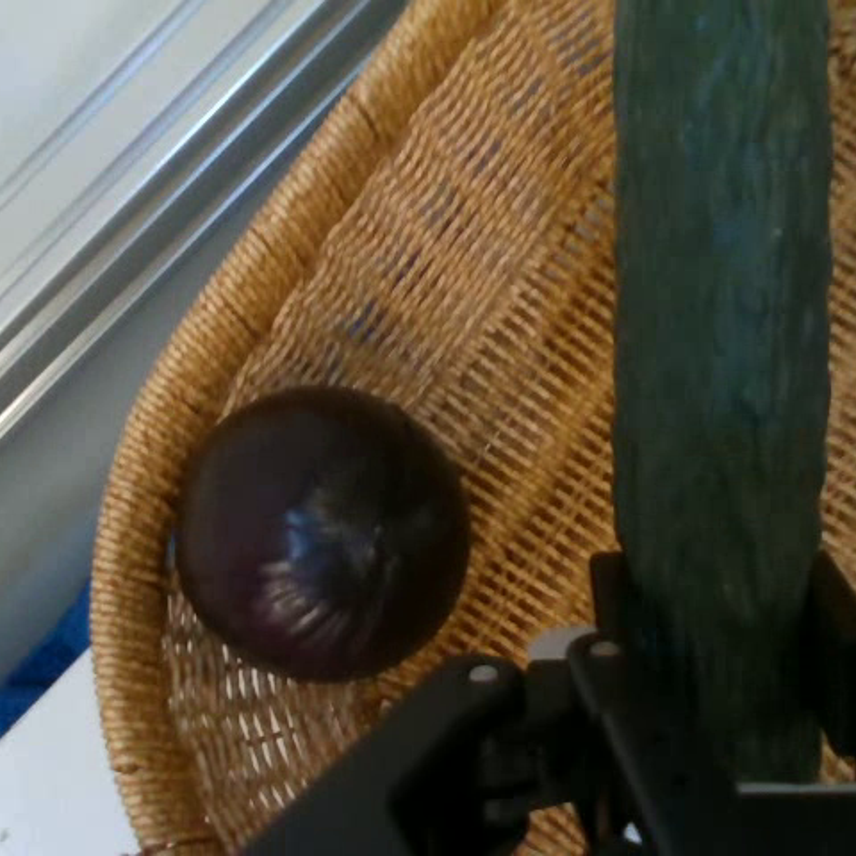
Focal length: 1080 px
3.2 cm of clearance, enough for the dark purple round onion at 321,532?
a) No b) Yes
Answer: a) No
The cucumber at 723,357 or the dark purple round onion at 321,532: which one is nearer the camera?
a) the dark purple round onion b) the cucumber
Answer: b) the cucumber
